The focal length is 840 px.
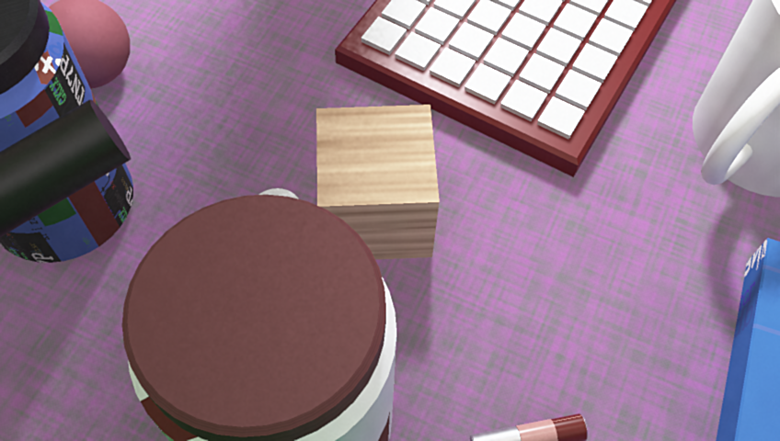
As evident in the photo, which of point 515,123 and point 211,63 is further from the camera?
point 211,63

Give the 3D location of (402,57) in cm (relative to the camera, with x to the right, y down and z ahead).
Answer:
(0.6, -7.8, 40.1)

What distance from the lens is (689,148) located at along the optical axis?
397mm

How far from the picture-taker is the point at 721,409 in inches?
13.11

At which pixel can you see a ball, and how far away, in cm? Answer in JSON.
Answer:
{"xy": [95, 38], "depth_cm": 37.8}

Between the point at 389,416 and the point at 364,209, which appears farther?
the point at 364,209

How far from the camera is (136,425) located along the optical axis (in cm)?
32.8

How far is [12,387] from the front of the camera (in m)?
0.34

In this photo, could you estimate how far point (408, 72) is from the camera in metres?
0.40

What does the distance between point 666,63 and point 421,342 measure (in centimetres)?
19.6

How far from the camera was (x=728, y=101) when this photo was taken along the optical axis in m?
0.36

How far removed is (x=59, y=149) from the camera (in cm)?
24.5

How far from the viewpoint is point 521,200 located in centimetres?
38.1

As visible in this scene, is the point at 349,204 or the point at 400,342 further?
the point at 400,342

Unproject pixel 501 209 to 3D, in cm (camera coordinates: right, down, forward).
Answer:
(5.1, -0.5, 37.9)

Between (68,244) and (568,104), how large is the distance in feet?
0.75

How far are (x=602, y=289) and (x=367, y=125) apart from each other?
12.3cm

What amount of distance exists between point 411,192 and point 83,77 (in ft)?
0.43
